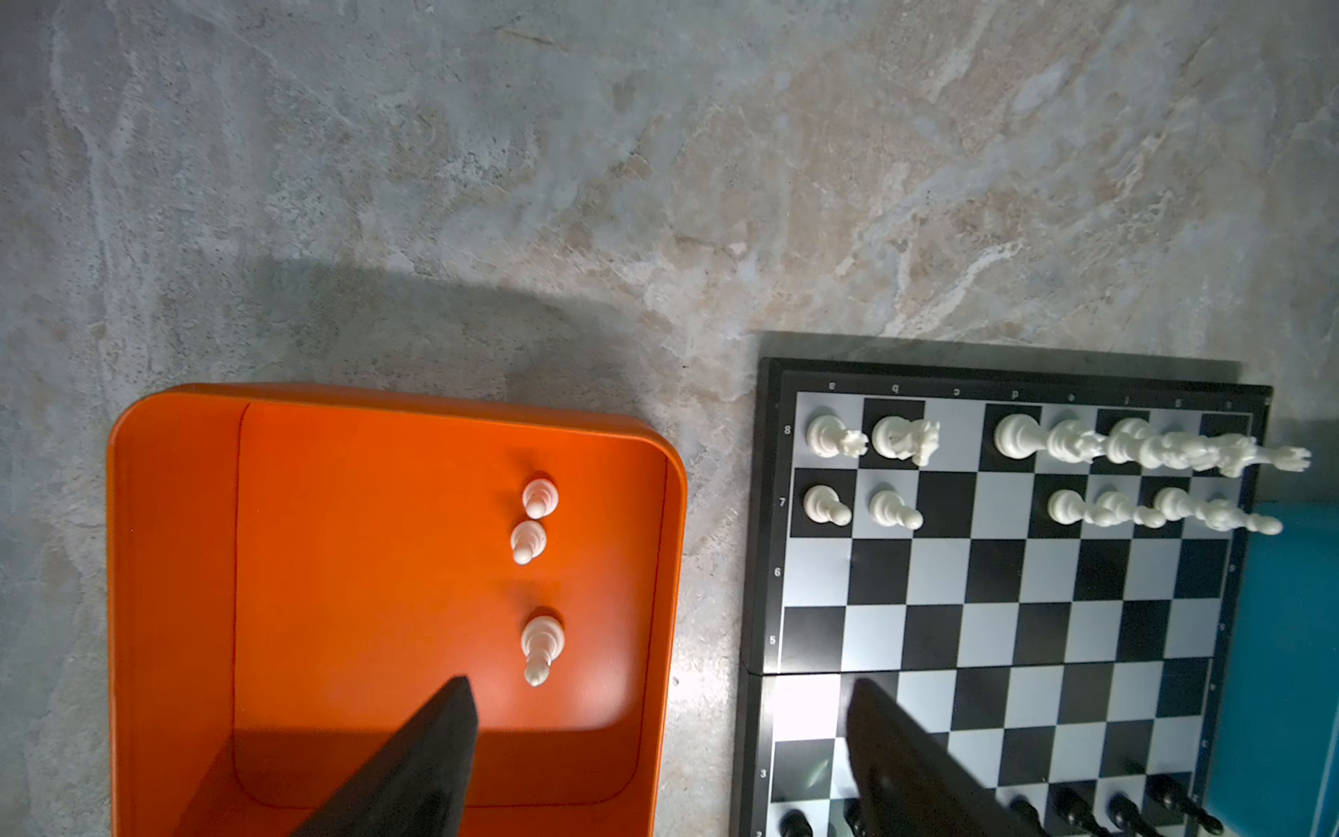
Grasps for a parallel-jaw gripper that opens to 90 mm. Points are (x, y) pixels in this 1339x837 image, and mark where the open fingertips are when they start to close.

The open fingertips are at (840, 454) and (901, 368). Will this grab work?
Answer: No

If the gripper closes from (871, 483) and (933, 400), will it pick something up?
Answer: Yes

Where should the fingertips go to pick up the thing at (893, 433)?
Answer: [[895, 475], [909, 399]]

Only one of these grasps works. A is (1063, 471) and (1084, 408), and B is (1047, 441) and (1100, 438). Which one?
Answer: A

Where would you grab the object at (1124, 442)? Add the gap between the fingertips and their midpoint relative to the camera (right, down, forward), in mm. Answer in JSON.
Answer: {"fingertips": [[1060, 478], [1075, 405]], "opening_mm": 33, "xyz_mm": [195, 5, 224]}

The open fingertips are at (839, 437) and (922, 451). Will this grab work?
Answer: No

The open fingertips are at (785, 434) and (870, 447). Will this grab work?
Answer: Yes

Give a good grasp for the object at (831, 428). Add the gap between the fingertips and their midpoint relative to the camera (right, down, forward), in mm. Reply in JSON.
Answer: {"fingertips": [[785, 433], [872, 438]], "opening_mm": 42, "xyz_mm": [76, 3, 212]}

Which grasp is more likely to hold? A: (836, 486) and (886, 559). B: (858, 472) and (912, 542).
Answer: B

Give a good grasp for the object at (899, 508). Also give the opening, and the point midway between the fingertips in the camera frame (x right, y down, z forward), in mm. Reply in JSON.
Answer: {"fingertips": [[863, 525], [915, 490]], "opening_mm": 29, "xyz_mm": [108, 34, 221]}

